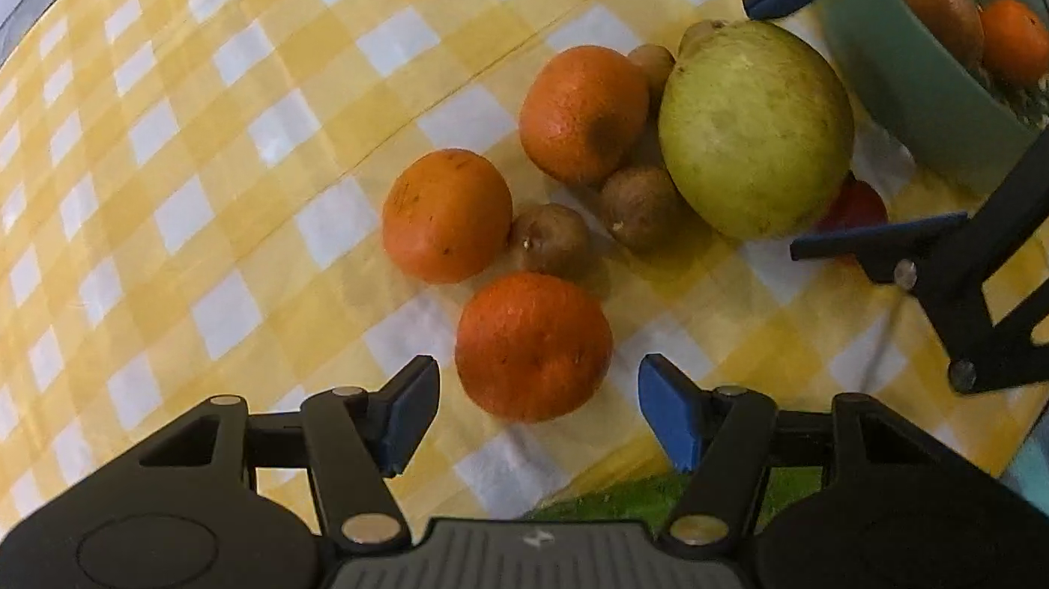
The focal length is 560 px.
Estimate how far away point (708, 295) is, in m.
0.187
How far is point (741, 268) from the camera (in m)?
0.188
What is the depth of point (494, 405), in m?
0.155
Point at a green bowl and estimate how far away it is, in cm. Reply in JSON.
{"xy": [907, 80], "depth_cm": 14.3}
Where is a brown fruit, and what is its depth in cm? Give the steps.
Pixel: (549, 236)
Opposite edges: (510, 231), (589, 246)
Apparent size = √((589 − 510)² + (246 − 231)²) = 80 px
True size ≈ 2.6 cm
Depth = focal length × true size / apparent size = 560 × 2.6 / 80 = 18.2 cm
